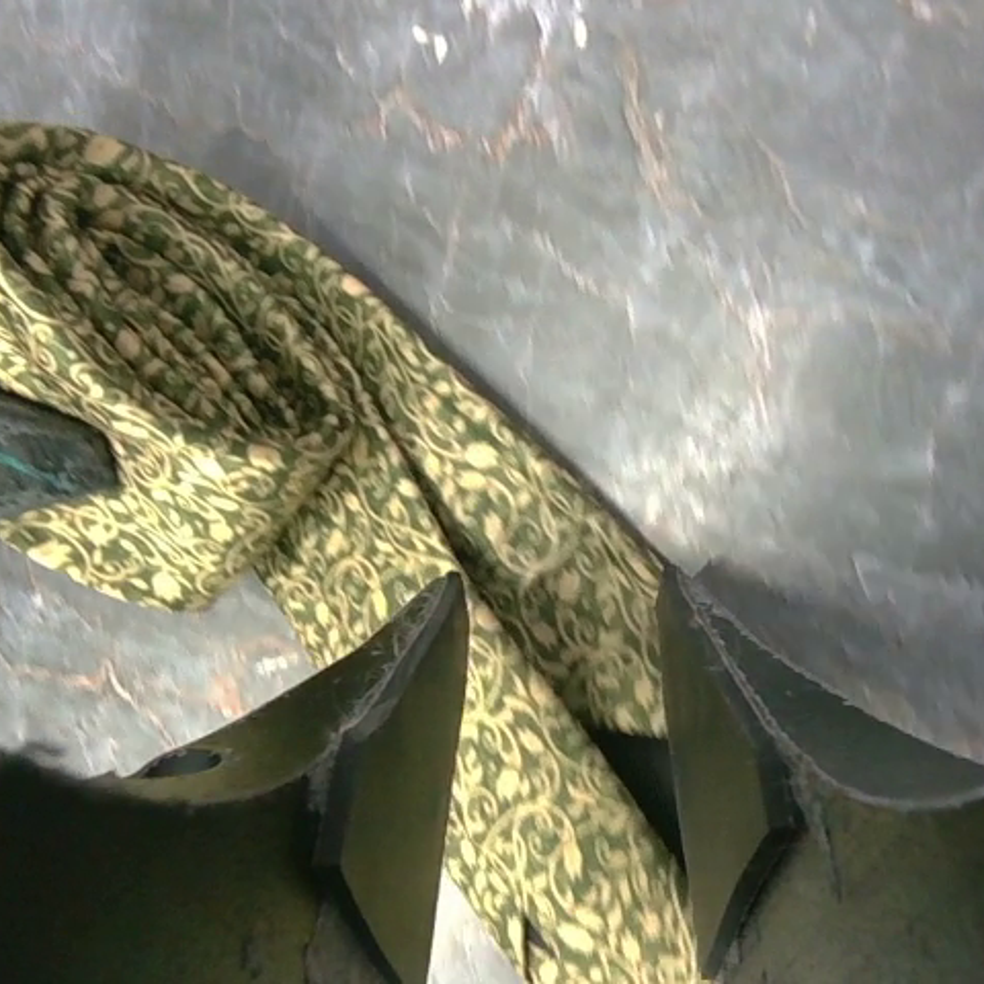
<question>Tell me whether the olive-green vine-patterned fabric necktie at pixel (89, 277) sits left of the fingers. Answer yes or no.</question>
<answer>Yes.</answer>
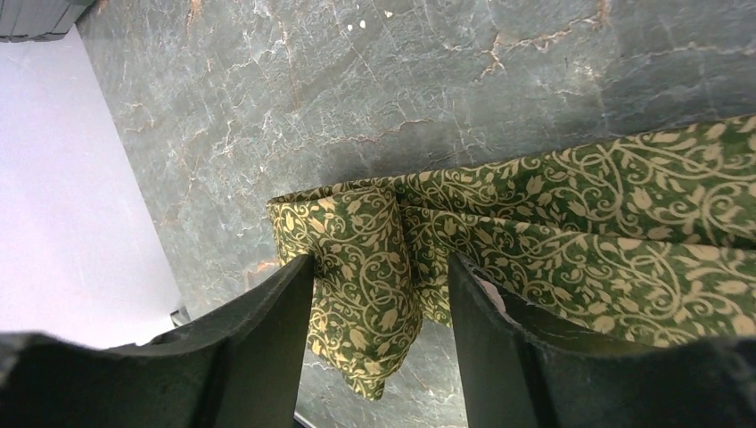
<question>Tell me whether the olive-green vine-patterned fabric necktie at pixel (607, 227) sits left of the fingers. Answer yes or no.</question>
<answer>No.</answer>
